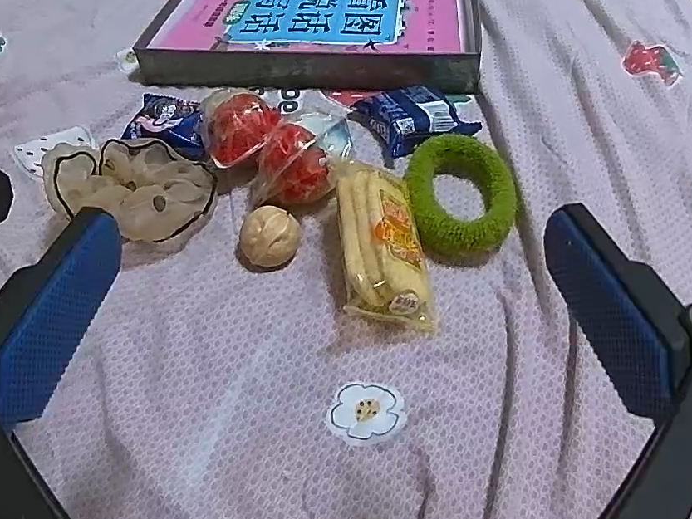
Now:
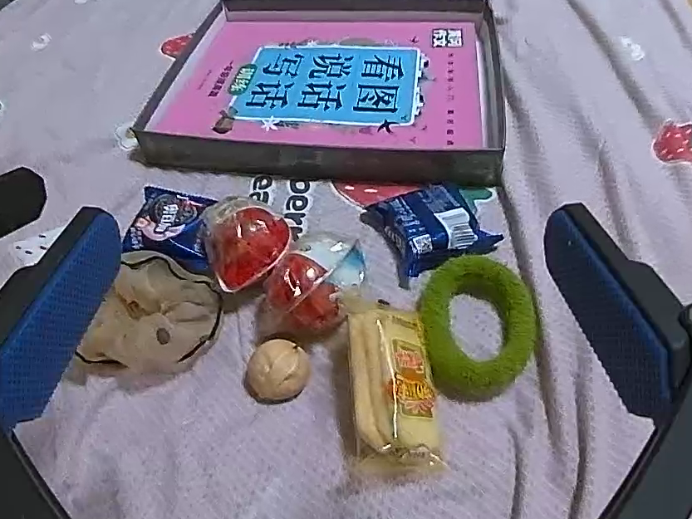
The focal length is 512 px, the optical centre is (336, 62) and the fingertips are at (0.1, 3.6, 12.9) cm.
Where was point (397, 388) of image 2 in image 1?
[385, 230]
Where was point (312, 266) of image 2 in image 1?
[302, 133]
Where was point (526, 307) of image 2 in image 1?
[506, 180]
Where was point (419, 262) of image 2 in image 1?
[403, 142]
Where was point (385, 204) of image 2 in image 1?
[370, 99]
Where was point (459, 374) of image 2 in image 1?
[446, 235]
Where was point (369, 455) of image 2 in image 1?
[359, 311]
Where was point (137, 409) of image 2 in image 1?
[127, 283]
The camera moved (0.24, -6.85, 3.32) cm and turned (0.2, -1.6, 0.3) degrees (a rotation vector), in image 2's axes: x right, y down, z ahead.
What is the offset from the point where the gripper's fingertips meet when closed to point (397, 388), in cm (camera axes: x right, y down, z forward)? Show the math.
Match in image 1: (385, 230)
Lens distortion: too large to triangulate
Estimated depth: about 20.1 cm
Right of the camera: about 2.9 cm
Down from the camera: about 15.1 cm
From the fingertips = (right, down, depth) - fingertips = (2.9, 15.1, 20.1) - (0.1, 3.6, 12.9) = (2.8, 11.5, 7.2) cm
Would closing now pinch that exact spot? no
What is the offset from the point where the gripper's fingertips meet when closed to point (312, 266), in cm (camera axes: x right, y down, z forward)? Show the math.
Match in image 1: (302, 133)
Lens distortion: too large to triangulate
Estimated depth: about 26.1 cm
Right of the camera: about -1.3 cm
Down from the camera: about 11.0 cm
From the fingertips = (right, down, depth) - fingertips = (-1.3, 11.0, 26.1) - (0.1, 3.6, 12.9) = (-1.4, 7.4, 13.2) cm
Would closing now pinch that exact spot? no
